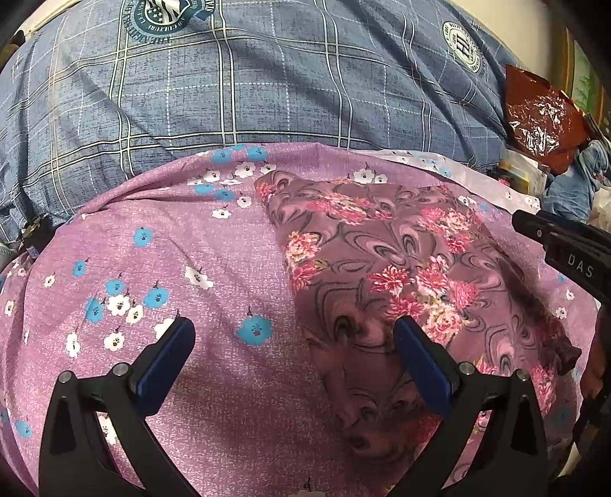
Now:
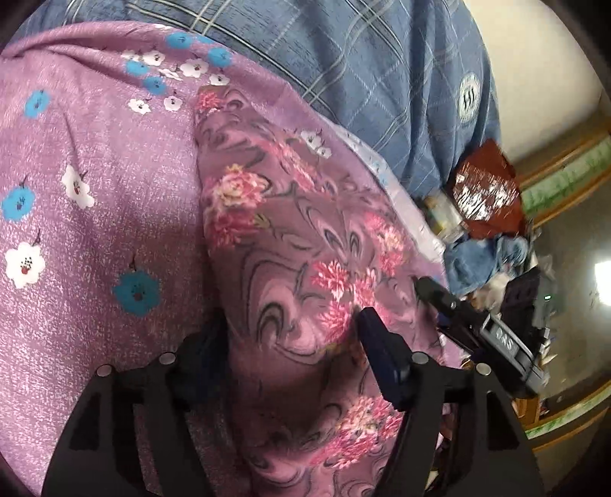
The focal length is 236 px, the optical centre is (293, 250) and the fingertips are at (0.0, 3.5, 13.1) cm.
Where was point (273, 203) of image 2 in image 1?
[326, 247]
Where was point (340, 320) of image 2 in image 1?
[404, 311]
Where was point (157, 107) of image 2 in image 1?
[235, 209]
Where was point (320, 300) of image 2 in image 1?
[381, 301]
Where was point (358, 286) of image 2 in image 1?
[423, 275]
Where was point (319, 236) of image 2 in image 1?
[369, 254]
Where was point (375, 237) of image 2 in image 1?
[436, 228]
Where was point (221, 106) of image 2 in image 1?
[274, 190]
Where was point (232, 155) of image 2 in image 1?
[290, 225]
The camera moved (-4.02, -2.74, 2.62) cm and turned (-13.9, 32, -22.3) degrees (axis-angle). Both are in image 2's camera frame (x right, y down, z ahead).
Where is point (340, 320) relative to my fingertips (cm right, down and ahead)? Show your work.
In image 1: (404, 311)
Lens distortion: too large to triangulate
Depth by eye ≈ 11.1 cm
Right of the camera = (x - centre x) * depth / focal length = (340 - 293) * 11.1 / 236 = 2.2 cm
Down from the camera = (y - centre y) * depth / focal length = (320 - 250) * 11.1 / 236 = 3.3 cm
From the fingertips = (right, down, depth) - fingertips = (2.2, 3.3, 11.1) - (0.0, 3.5, 13.1) = (2.2, -0.2, -2.0) cm
Between the fingers? maybe
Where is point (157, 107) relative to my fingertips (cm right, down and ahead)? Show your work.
In image 1: (235, 209)
Lens distortion: too large to triangulate
Depth by eye ≈ 13.9 cm
Right of the camera ≈ -10.8 cm
Down from the camera ≈ -11.4 cm
From the fingertips = (right, down, depth) - fingertips = (-10.8, -11.4, 13.9) - (0.0, 3.5, 13.1) = (-10.8, -14.9, 0.8) cm
Between the fingers? no
